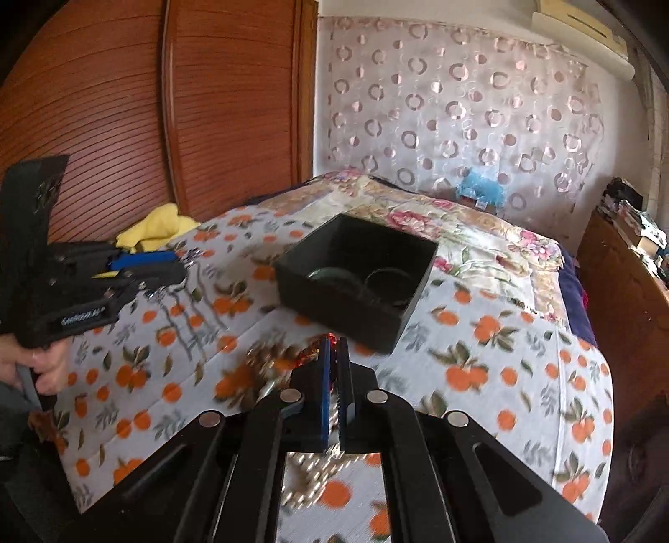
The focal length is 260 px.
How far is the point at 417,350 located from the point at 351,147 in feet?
7.05

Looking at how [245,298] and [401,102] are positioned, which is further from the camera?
[401,102]

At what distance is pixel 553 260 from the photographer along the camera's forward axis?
34.65 inches

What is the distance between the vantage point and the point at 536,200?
4.580ft

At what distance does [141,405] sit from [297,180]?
1.39 m

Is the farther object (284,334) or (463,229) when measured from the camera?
(463,229)

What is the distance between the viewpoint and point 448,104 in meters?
1.41

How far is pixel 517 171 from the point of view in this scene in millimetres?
1400

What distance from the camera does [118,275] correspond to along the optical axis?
5.02 inches

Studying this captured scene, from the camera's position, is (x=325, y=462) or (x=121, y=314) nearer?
(x=325, y=462)

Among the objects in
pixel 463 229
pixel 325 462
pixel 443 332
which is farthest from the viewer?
pixel 463 229

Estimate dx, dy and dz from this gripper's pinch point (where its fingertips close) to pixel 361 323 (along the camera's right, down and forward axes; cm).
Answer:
(2.2, -0.2, 8.4)

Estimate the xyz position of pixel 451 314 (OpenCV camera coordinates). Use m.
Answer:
(0.130, 0.035, 0.261)

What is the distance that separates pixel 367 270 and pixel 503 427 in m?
0.23

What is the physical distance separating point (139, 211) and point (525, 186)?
2260mm

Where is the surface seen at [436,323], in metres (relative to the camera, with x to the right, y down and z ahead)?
(0.108, 0.043, 0.251)

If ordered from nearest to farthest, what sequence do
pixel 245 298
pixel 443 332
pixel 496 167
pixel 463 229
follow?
1. pixel 443 332
2. pixel 245 298
3. pixel 463 229
4. pixel 496 167

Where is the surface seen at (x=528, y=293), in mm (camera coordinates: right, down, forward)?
(684, 40, 712)

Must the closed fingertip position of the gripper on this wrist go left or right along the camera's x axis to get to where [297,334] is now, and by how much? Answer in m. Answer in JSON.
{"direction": "left", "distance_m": 0.034}

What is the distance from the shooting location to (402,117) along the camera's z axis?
1641mm

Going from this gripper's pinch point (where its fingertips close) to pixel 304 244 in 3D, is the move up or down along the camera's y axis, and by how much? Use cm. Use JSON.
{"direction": "up", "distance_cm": 7.6}

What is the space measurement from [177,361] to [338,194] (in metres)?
1.15

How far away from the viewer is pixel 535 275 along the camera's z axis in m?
0.80

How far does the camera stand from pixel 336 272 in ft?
0.95

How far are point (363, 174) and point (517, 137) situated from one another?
1.22 metres

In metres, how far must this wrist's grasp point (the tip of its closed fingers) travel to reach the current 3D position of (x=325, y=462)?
0.09

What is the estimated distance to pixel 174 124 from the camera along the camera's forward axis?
62.8cm
